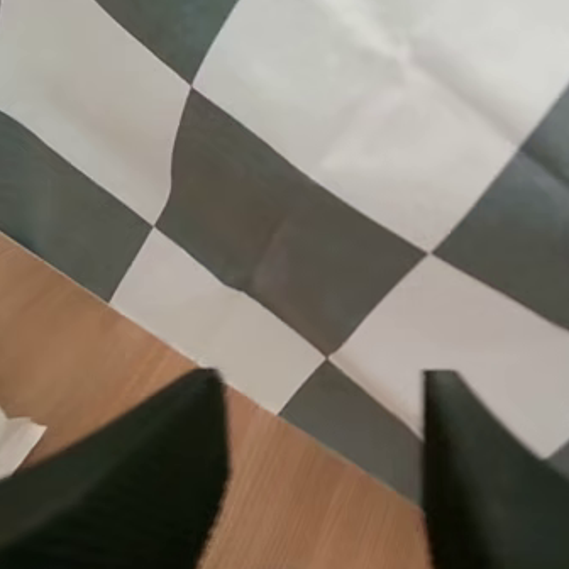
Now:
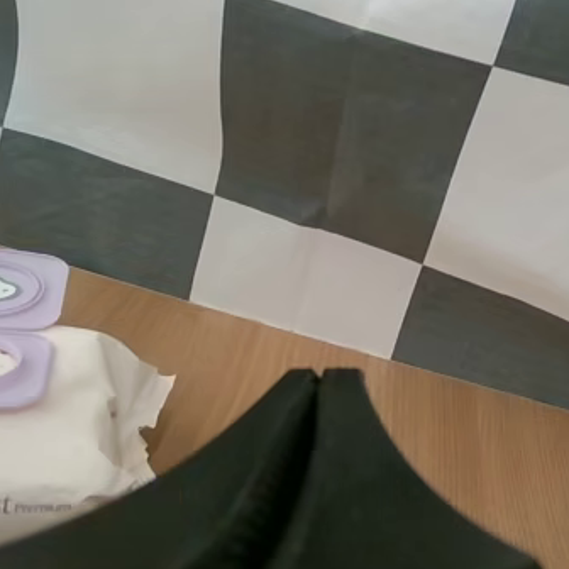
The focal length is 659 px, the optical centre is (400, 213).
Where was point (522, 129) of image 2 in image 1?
[443, 308]
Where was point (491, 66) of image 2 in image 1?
[428, 253]
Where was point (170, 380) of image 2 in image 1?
[40, 431]
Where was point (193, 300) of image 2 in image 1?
[113, 305]
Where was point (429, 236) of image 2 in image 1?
[337, 345]
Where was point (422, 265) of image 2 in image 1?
[326, 358]
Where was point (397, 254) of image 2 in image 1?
[306, 340]
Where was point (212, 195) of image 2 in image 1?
[151, 226]
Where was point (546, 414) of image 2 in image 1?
[397, 507]
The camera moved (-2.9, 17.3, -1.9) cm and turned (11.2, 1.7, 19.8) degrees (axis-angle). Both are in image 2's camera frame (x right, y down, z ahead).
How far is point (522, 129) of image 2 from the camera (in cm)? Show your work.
Match in image 1: (443, 308)
Lens distortion: small
Without the rotation = (443, 308) rotated by (-11.2, -1.7, -19.8) degrees = (479, 424)
Disparity in y = 424 - 129 = 295 px
Pixels from centre = 424 - 213 = 211 px
Depth = (focal length * move down - pixels from centre * move ahead) / disparity = (659 * 17.3 - 211 * (-1.9)) / 295 = (11400.7 - (-400.9)) / 295 = 11801.6 / 295 = 40.0 cm
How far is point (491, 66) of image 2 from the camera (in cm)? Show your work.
Match in image 1: (428, 253)
Lens distortion: small
Without the rotation = (428, 253) rotated by (-11.2, -1.7, -19.8) degrees = (444, 374)
Disparity in y = 374 - 66 = 308 px
Pixels from centre = 374 - 213 = 161 px
Depth = (focal length * move down - pixels from centre * move ahead) / disparity = (659 * 17.3 - 161 * (-1.9)) / 308 = (11400.7 - (-305.9)) / 308 = 11706.6 / 308 = 38.0 cm
